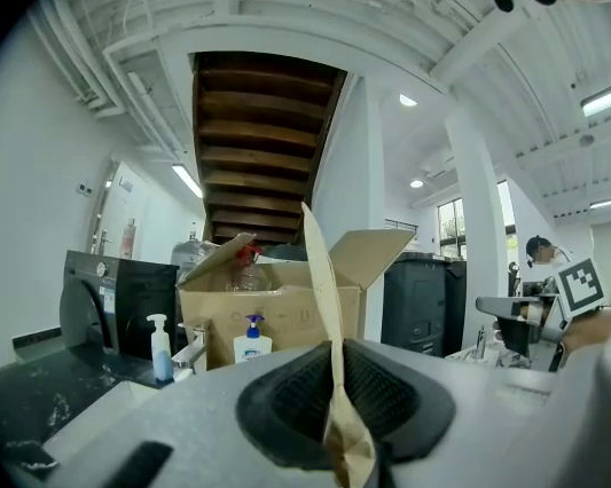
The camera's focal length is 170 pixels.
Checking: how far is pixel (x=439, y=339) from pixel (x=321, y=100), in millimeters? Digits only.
2137
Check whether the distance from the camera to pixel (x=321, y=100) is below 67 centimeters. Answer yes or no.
No
